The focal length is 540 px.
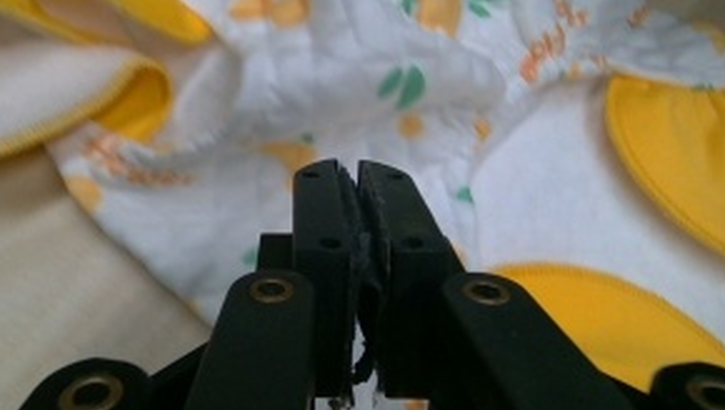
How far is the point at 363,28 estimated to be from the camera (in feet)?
0.456

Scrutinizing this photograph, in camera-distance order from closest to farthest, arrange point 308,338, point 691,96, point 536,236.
point 308,338 < point 536,236 < point 691,96

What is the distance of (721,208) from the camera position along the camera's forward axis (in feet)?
0.567

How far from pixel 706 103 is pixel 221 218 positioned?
16.3cm

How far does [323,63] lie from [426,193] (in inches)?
1.75

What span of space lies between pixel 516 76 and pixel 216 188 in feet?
0.323

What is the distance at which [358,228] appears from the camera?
0.093m

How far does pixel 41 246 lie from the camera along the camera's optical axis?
0.130 m

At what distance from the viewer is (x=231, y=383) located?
0.183 ft

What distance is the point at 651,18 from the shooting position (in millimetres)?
208

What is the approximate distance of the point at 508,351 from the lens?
63mm

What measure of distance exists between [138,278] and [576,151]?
0.134 metres

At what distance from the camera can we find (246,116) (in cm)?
13.5

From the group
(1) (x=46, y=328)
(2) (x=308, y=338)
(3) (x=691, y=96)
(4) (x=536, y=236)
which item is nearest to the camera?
(2) (x=308, y=338)

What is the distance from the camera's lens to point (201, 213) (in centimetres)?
13.3

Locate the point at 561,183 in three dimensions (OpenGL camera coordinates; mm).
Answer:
(59, 7, -169)

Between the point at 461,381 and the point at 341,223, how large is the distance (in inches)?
1.13

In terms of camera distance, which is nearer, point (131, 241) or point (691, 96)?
point (131, 241)

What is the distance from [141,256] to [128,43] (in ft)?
0.185

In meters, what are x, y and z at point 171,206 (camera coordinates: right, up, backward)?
(-0.050, 0.000, -0.137)

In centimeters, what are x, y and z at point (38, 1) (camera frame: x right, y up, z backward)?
(-8.2, 5.2, -12.7)

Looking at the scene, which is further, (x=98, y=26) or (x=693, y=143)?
(x=693, y=143)

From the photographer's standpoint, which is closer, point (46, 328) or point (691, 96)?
point (46, 328)
